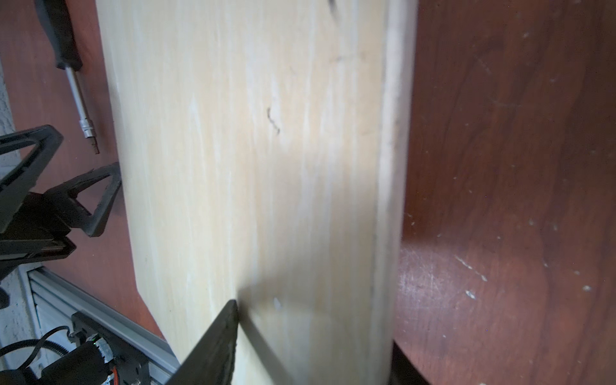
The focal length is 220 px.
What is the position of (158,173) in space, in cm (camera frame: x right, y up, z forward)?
(-8.9, 0.9, 13.7)

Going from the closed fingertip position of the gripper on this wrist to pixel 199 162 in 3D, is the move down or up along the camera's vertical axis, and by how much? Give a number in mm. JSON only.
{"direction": "up", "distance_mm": 61}

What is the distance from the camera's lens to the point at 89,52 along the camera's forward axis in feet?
0.78

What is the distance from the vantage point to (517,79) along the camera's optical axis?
10.4cm

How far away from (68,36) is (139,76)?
0.702ft

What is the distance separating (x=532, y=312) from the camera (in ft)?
0.38

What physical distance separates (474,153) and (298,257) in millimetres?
113

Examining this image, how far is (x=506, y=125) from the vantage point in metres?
0.11

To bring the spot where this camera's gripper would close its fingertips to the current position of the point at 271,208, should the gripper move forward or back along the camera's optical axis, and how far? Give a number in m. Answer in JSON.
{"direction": "back", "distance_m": 0.027}

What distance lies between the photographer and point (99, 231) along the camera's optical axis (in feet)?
0.85

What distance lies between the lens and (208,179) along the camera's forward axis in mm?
92

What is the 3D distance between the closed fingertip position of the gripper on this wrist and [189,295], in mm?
70

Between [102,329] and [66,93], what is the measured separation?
12.66 inches

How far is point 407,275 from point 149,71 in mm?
192

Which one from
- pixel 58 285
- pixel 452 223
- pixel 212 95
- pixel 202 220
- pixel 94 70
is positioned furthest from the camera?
pixel 58 285

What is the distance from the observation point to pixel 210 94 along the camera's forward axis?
0.268ft

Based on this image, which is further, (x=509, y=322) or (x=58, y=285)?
(x=58, y=285)

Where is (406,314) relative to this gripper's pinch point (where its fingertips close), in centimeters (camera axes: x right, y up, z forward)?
(7.1, -2.6, 4.6)

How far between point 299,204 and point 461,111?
0.362 ft

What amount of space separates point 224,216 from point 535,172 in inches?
5.90

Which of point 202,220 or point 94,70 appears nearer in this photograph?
point 202,220

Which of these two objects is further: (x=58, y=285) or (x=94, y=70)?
(x=58, y=285)

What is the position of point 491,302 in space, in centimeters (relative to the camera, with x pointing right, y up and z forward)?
(11.0, -6.0, 12.2)

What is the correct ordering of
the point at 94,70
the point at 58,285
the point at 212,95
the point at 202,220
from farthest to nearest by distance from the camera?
the point at 58,285 > the point at 94,70 > the point at 202,220 > the point at 212,95

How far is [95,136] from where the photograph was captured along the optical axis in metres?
0.26

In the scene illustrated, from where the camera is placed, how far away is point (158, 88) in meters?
0.12

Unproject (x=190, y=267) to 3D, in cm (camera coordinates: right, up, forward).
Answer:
(-5.9, -4.1, 11.9)
